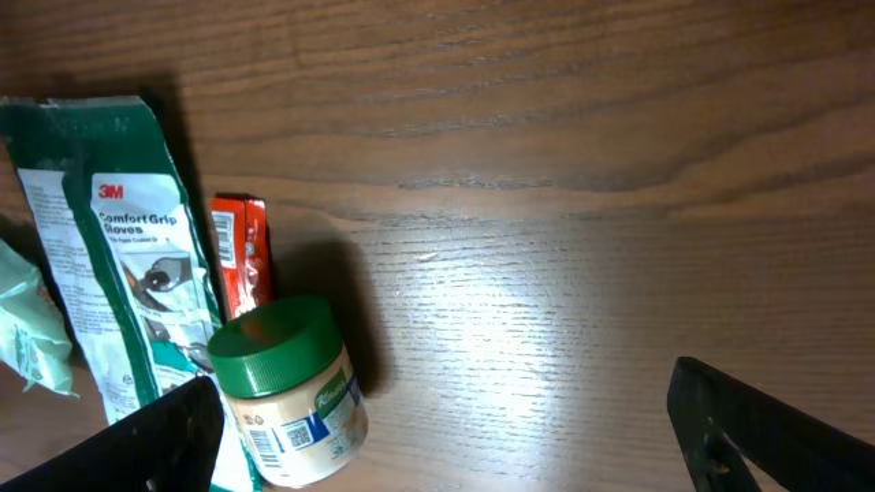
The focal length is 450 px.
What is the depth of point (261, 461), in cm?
22.7
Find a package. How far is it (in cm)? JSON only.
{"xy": [107, 198], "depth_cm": 25.9}
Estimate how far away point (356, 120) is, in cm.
21.8
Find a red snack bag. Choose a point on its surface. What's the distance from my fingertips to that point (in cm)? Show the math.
Where the fingertips would meet: pixel (432, 407), depth: about 9.5 cm
Red snack bag: pixel (238, 212), depth: about 25.2 cm
Forward = object depth - fingertip depth = 25.2 - 9.5 = 15.7 cm
Right of the fingertips: about -11.1 cm
Down from the fingertips: about -5.3 cm
Distance = sqrt(forward^2 + right^2 + down^2) = sqrt(15.7^2 + (-11.1)^2 + (-5.3)^2) = 19.9 cm
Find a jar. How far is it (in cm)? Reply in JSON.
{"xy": [278, 350], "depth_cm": 21.1}
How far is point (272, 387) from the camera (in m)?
0.212
